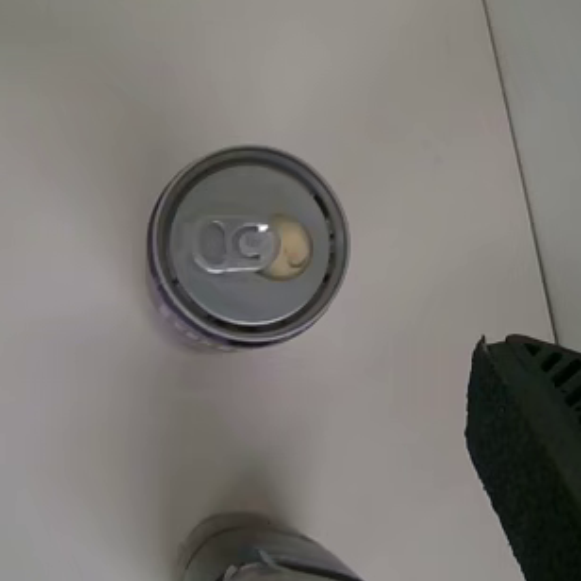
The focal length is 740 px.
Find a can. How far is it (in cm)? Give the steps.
Position in the image: (249, 229)
Opposite edges: (148, 249), (348, 249)
Apparent size = 348 - 148 = 200 px
Actual size ≈ 5.6 cm
Depth = focal length * actual size / apparent size = 740 * 5.6 / 200 = 20.7 cm
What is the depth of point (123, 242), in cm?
34.7
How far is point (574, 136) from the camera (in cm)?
34.1
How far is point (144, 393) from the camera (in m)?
0.343
